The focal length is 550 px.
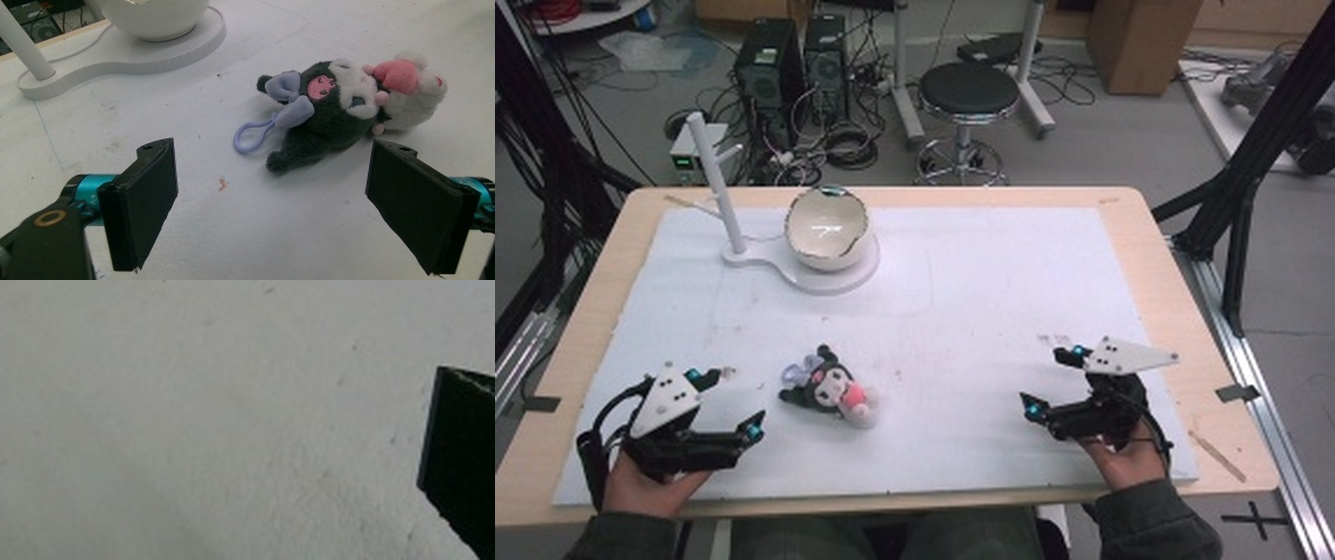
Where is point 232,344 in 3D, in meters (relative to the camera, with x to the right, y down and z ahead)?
(-0.006, -0.027, 0.200)

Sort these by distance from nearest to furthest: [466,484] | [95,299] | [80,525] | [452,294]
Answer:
[466,484] < [80,525] < [95,299] < [452,294]

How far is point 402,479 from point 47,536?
0.102m

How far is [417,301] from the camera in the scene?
0.226m

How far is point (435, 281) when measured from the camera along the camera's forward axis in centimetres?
23.6

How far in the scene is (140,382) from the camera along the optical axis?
184 mm

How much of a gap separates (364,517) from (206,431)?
51 mm

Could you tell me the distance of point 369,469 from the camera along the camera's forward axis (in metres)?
0.173

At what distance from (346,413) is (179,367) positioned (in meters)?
0.057

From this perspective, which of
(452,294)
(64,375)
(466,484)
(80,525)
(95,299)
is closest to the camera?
(466,484)

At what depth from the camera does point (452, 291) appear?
0.232 meters

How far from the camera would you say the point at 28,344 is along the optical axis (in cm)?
19.0

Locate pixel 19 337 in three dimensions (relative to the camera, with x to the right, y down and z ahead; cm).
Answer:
(-8.4, -3.0, 19.1)

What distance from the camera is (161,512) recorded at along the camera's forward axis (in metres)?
0.155

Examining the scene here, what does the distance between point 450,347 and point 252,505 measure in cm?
9.9

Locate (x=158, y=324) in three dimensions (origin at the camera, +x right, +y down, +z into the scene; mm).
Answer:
(-33, -36, 203)

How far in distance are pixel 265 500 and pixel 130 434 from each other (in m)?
0.046

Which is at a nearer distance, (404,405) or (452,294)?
(404,405)

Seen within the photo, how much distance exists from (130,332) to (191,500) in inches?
2.88

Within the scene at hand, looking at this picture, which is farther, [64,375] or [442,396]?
[64,375]

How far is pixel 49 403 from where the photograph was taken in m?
0.174

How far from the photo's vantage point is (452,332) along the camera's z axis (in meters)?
0.216

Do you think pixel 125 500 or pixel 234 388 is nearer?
pixel 125 500
